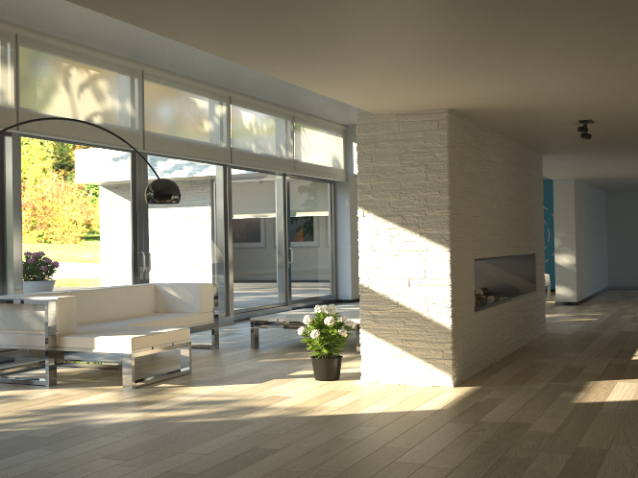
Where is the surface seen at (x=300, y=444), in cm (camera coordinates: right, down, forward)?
(-10, 105, 434)

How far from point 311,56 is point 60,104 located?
15.5 feet

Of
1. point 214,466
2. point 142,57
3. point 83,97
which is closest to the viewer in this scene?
point 214,466

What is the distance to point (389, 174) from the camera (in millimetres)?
6133

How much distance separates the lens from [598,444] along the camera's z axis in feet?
13.8

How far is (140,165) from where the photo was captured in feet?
30.9

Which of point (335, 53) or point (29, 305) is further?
point (29, 305)

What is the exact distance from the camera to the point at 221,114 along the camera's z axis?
10.9m

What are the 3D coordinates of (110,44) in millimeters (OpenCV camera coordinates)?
(-2076, -1942, 8515)

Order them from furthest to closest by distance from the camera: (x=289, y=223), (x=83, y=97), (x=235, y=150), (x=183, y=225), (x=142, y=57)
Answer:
(x=289, y=223)
(x=235, y=150)
(x=183, y=225)
(x=142, y=57)
(x=83, y=97)

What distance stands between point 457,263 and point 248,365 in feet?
7.10

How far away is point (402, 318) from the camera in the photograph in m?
6.09

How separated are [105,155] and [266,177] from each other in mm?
3729

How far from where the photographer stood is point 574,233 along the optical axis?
13.1 metres

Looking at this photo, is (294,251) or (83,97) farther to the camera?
(294,251)

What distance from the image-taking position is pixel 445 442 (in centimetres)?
431

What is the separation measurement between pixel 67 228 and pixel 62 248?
20 cm

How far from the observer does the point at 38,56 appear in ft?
26.2

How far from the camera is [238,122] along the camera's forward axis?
1133 cm

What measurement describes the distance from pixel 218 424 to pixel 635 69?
3068 mm

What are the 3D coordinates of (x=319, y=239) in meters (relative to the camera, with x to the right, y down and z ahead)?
(0.01, 0.01, 14.19)

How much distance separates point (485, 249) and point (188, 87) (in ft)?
15.9

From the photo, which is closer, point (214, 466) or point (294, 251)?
point (214, 466)
